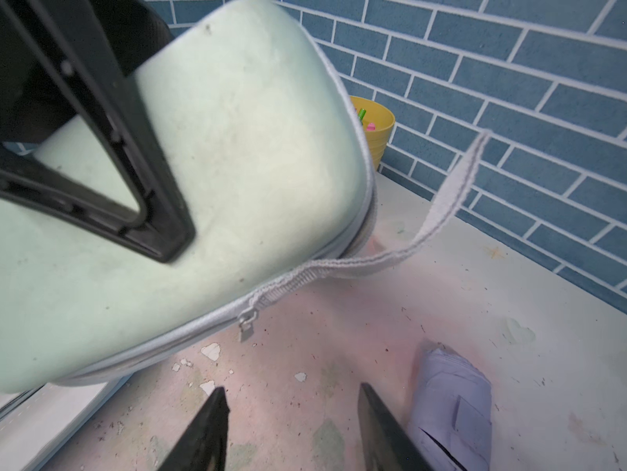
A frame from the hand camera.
If a function returns true when its first argument is nearer the camera, does `check(the lilac umbrella at column 452, row 408, the mint zippered sleeve at column 190, row 184)` return true?
[A] yes [B] no
[B]
If the photo is cropped starting at the upper edge, would the lilac umbrella at column 452, row 408 be removed before the mint zippered sleeve at column 190, row 184?
[A] no [B] yes
[A]
Which of the mint zippered sleeve at column 190, row 184 or the lilac umbrella at column 452, row 408 survives longer if the picture is cropped upward from its bottom?
[A] the lilac umbrella [B] the mint zippered sleeve
[B]
Does reaching the mint zippered sleeve at column 190, row 184 with the camera take a longer move than reaching the lilac umbrella at column 452, row 408?
[A] yes [B] no
[B]
After mirroring the image top-to-bottom, on which side of the gripper, right or left, would the lilac umbrella at column 452, row 408 sit?
[A] left [B] right
[B]
If the arm slides the mint zippered sleeve at column 190, row 184 to the right in the image, does that move it away from or toward the lilac umbrella at column 452, row 408?
[A] toward [B] away from
[A]
